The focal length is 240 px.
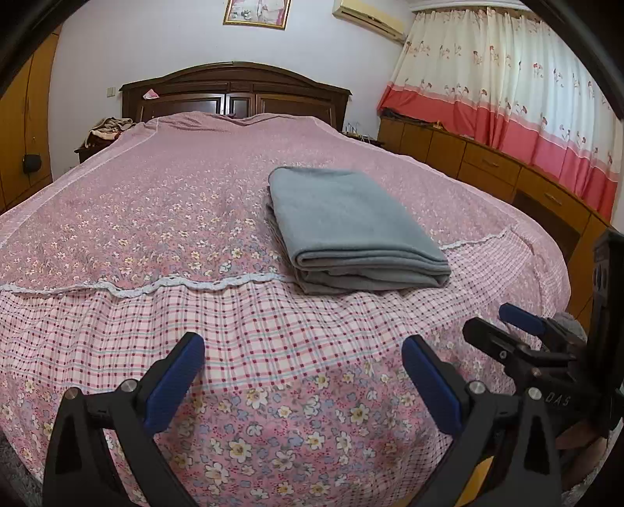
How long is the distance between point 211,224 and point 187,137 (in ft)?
2.671

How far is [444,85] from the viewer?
55.54 inches

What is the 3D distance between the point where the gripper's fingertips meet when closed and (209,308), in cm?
5.5

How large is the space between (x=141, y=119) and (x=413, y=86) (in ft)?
7.968

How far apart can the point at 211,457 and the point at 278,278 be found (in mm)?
116

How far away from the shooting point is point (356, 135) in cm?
194.6

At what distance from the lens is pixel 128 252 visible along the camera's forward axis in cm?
16.0

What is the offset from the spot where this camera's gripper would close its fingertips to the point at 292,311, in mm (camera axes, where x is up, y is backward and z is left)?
(9, -7, 5)

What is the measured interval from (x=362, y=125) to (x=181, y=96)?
1.729 metres

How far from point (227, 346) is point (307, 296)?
0.193 ft

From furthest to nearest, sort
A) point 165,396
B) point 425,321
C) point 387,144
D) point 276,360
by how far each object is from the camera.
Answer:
point 387,144
point 425,321
point 276,360
point 165,396

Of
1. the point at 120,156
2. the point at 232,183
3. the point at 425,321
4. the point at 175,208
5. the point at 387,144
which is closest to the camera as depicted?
the point at 425,321

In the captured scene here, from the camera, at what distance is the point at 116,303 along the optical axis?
120 mm

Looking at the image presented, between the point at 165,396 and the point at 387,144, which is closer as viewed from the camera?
the point at 165,396

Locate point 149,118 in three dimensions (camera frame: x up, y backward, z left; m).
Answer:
(1.122, -1.283, 1.150)

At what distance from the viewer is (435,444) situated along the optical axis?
0.259ft

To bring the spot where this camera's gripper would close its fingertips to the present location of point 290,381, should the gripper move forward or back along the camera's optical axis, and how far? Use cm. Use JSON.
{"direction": "back", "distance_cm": 2.7}

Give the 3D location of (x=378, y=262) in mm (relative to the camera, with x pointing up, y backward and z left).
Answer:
(3, -150, -50)

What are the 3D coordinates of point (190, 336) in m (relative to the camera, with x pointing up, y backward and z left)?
(-0.032, -0.097, 0.050)

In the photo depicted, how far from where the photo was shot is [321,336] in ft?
0.409

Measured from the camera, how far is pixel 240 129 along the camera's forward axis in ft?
3.523

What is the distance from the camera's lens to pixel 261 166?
0.414 m

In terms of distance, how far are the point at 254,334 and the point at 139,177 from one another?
1.242 ft

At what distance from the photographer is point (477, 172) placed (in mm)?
1289

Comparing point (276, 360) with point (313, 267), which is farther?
point (313, 267)

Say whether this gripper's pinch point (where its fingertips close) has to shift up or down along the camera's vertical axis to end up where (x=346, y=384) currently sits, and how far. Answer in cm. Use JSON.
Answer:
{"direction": "down", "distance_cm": 2.3}

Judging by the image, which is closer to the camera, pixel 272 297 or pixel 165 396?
pixel 165 396
